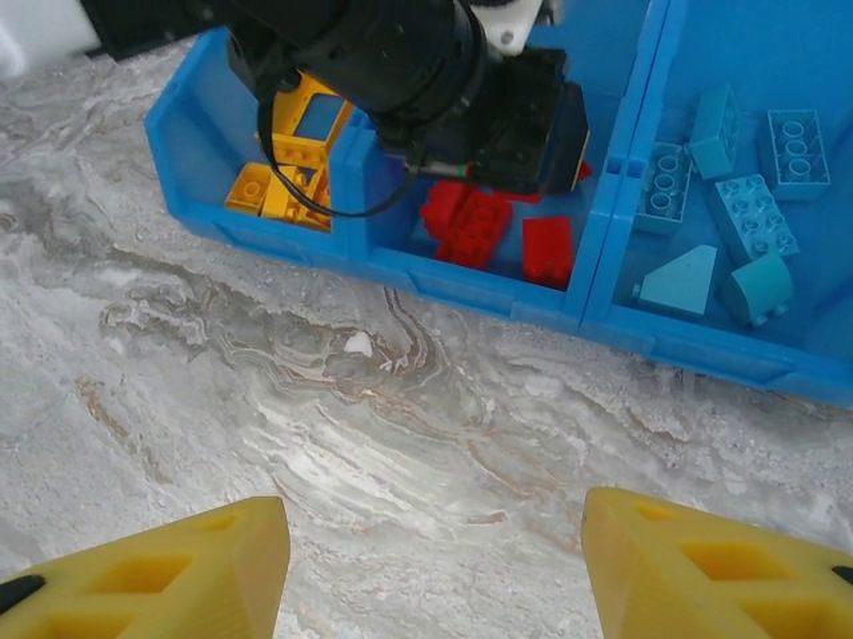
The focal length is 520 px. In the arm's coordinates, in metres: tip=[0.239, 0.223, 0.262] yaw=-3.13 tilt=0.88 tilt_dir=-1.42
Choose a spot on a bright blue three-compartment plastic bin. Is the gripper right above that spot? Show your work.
Bright blue three-compartment plastic bin: at (647, 56)
Where the gripper would land: (504, 544)
Gap right in the image: about 0.107 m
Gap up in the image: about 0.252 m
Image right, in the arm's axes = (cos(yaw), sin(yaw)) = (cos(-3.13), sin(-3.13)) = (-1.000, -0.012)
Image up, in the arm's axes = (-sin(yaw), cos(yaw)) = (0.012, -1.000)
Move = gap right * image right + gap up * image up = 0.107 * (-1.000, -0.012) + 0.252 * (0.012, -1.000) = (-0.104, -0.253) m
Goal = tip + move = (0.239, 0.223) + (-0.104, -0.253) = (0.135, -0.030) m
Distance to move = sqrt((-0.104)^2 + (-0.253)^2) = 0.274 m
Lined up (within 0.02 m)? 0.274 >= 0.02, so no
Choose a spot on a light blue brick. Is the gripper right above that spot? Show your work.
Light blue brick: at (748, 216)
Where the gripper would land: (504, 544)
Gap right in the image: about 0.179 m
Gap up in the image: about 0.197 m
Image right, in the arm's axes = (cos(yaw), sin(yaw)) = (cos(-3.13), sin(-3.13)) = (-1.000, -0.012)
Image up, in the arm's axes = (-sin(yaw), cos(yaw)) = (0.012, -1.000)
Move = gap right * image right + gap up * image up = 0.179 * (-1.000, -0.012) + 0.197 * (0.012, -1.000) = (-0.177, -0.199) m
Goal = tip + move = (0.239, 0.223) + (-0.177, -0.199) = (0.062, 0.024) m
Distance to move = sqrt((-0.177)^2 + (-0.199)^2) = 0.266 m
Lined up (within 0.02 m)? 0.266 >= 0.02, so no
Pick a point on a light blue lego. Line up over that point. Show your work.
Light blue lego: at (792, 153)
Where the gripper would land: (504, 544)
Gap right in the image: about 0.219 m
Gap up in the image: about 0.241 m
Image right, in the arm's axes = (cos(yaw), sin(yaw)) = (cos(-3.13), sin(-3.13)) = (-1.000, -0.012)
Image up, in the arm's axes = (-sin(yaw), cos(yaw)) = (0.012, -1.000)
Move = gap right * image right + gap up * image up = 0.219 * (-1.000, -0.012) + 0.241 * (0.012, -1.000) = (-0.216, -0.244) m
Goal = tip + move = (0.239, 0.223) + (-0.216, -0.244) = (0.023, -0.021) m
Distance to move = sqrt((-0.216)^2 + (-0.244)^2) = 0.326 m
Lined up already (within 0.02 m)? 0.326 >= 0.02, so no
